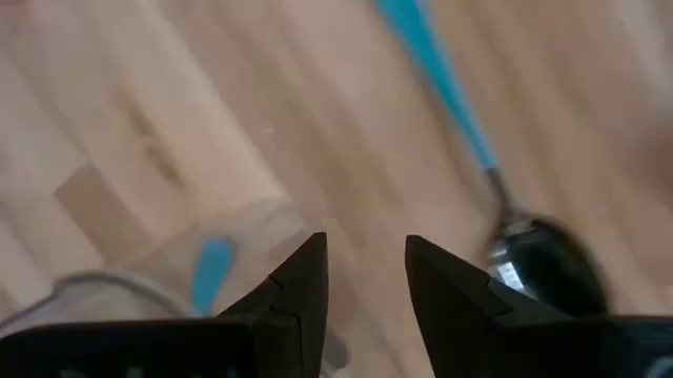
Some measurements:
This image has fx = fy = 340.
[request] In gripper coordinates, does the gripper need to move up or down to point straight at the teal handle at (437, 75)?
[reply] up
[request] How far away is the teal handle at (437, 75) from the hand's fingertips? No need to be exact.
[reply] 0.09 m
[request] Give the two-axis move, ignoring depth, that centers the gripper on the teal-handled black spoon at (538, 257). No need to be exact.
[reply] 0.08 m right, then 0.03 m down
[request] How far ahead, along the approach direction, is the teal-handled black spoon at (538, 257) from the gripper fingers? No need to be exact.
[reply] 0.04 m
